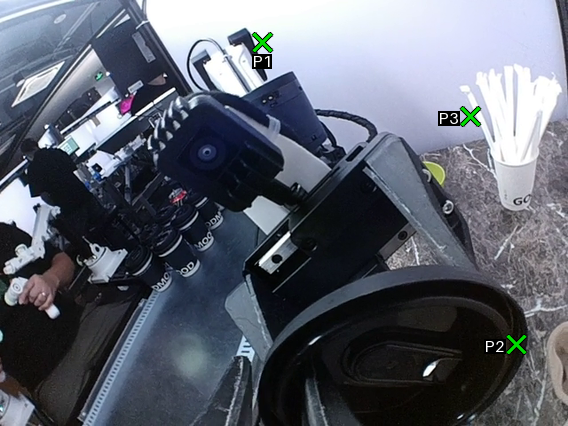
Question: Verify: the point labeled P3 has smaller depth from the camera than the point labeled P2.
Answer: no

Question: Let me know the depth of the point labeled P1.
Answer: 26.2 in

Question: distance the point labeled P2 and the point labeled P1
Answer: 29.9 in

